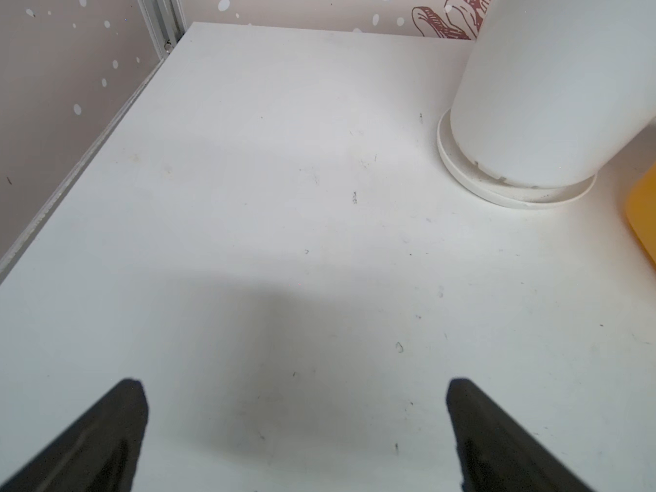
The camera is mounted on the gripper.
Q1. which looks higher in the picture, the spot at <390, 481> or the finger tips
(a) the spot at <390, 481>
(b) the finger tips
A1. (b) the finger tips

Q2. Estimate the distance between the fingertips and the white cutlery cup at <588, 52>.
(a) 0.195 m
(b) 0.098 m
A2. (a) 0.195 m

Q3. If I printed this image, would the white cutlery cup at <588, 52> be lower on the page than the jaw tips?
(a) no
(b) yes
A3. (a) no

